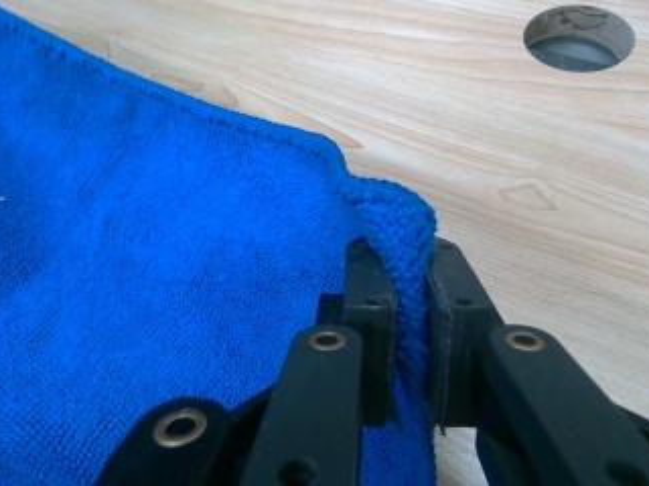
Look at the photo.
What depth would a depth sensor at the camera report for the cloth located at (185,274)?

approx. 17.1 cm

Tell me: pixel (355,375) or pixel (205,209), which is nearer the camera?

pixel (355,375)

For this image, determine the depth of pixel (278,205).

approx. 16.7 cm

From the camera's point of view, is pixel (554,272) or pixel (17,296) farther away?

pixel (17,296)

